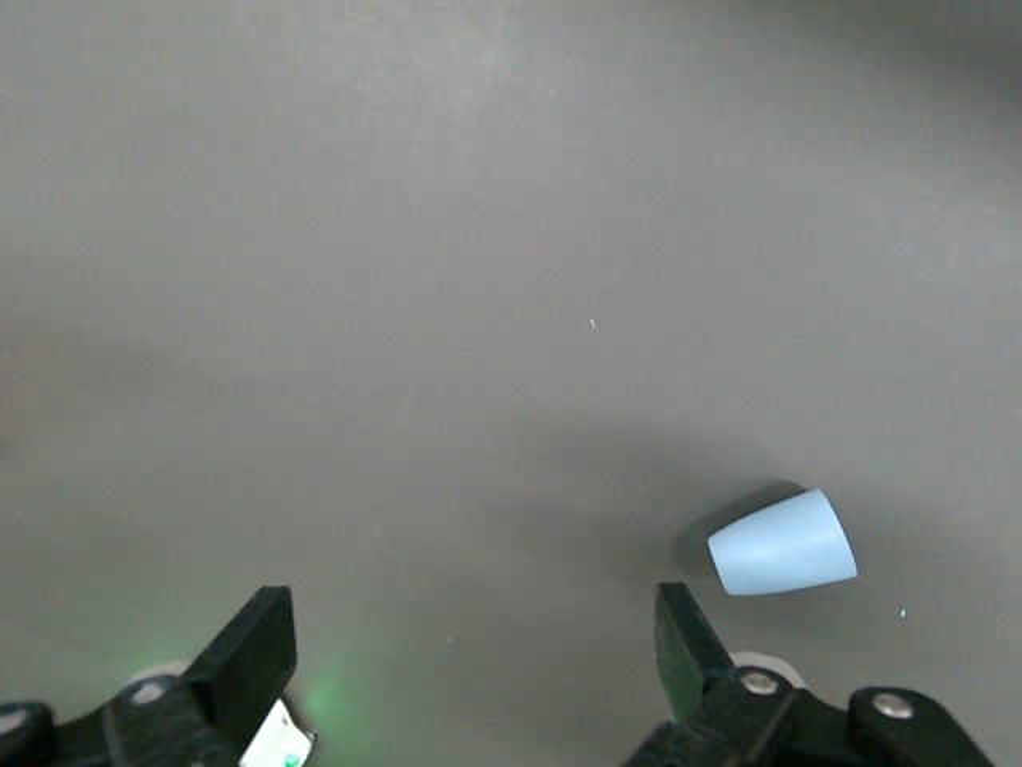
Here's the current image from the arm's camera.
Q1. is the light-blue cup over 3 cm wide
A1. Yes

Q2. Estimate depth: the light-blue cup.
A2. 50 cm

